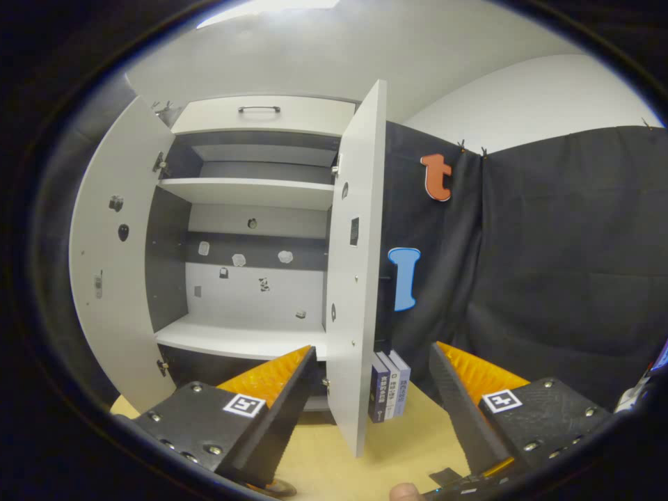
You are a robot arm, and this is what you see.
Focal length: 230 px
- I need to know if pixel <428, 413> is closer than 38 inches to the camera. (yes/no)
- yes
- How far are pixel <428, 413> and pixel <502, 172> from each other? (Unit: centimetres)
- About 121.6 centimetres apart.
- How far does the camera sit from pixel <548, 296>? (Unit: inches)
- 19.4 inches from the camera.
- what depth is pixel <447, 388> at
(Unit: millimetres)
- That's 91 millimetres.
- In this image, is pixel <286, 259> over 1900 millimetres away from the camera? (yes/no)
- no
